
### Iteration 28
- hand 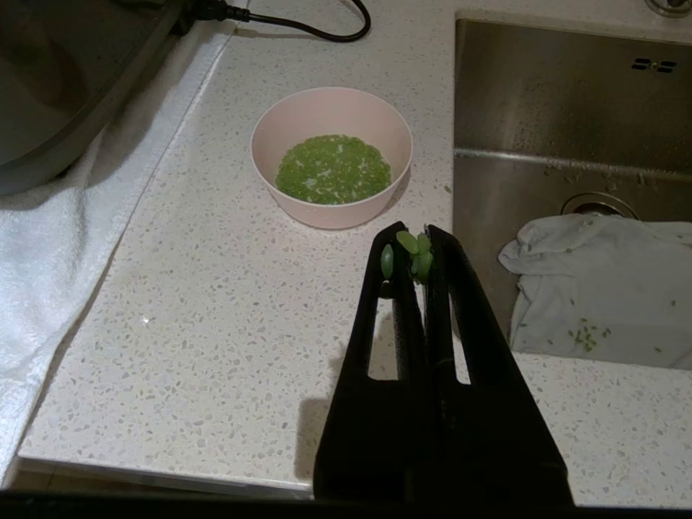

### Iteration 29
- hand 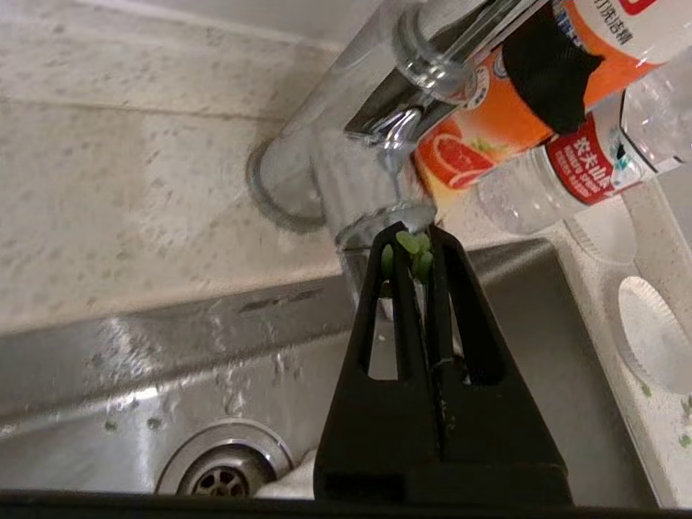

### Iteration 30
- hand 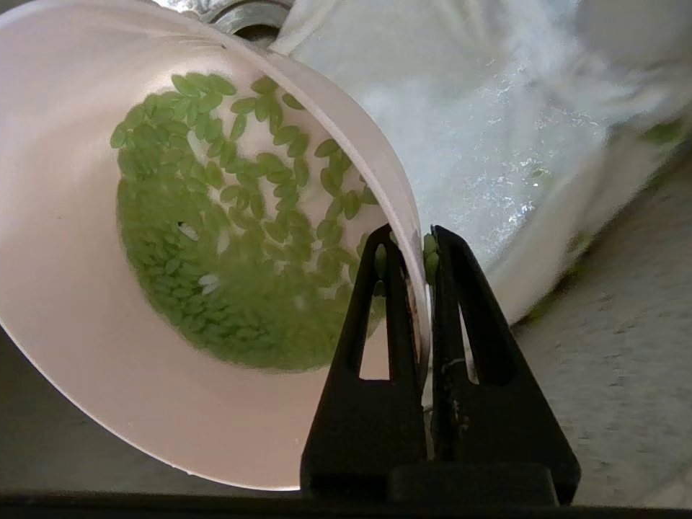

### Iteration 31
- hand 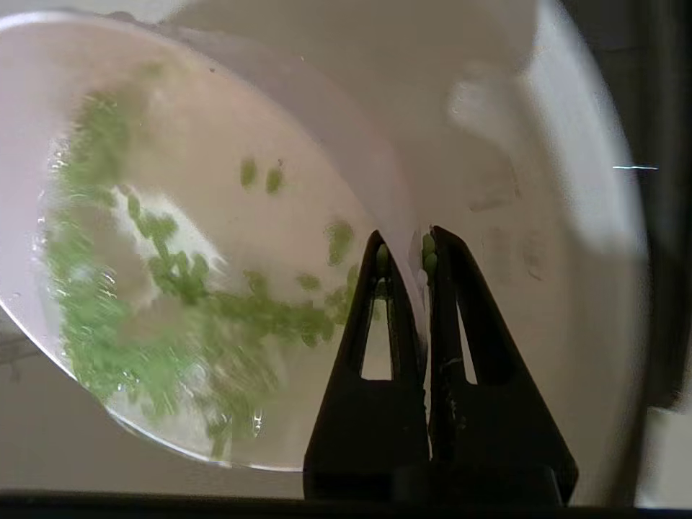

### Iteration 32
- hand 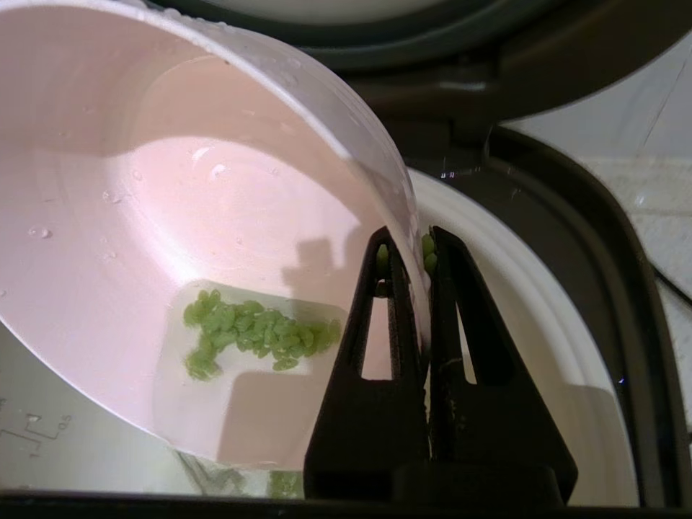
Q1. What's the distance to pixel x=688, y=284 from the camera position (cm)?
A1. 32.9 centimeters

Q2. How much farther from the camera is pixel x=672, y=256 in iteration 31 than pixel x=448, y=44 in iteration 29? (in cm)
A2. 10.7 centimeters

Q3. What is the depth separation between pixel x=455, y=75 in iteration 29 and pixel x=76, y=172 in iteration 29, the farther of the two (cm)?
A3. 4.4 centimeters

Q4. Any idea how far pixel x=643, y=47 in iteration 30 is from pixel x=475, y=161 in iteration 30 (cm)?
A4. 14.0 centimeters

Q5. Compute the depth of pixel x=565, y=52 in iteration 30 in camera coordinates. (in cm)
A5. 33.0 centimeters

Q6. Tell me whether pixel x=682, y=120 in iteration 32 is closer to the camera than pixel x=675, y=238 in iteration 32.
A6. yes

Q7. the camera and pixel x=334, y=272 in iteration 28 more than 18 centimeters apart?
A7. yes

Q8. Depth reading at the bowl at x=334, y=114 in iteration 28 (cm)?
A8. 39.1 centimeters

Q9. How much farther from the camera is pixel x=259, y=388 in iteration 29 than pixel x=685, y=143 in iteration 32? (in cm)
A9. 8.9 centimeters

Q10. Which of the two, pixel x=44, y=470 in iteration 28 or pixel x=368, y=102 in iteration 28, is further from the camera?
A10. pixel x=368, y=102 in iteration 28

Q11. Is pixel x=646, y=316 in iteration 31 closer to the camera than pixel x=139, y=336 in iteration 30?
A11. no

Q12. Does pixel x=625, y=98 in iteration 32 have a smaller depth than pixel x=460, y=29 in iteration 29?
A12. no

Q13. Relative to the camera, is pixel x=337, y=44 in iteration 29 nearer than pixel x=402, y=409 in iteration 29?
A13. no

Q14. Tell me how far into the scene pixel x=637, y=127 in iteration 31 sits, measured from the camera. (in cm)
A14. 25.1 centimeters

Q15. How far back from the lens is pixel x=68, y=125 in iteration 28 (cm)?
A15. 31.9 centimeters

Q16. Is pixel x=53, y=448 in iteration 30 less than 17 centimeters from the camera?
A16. no

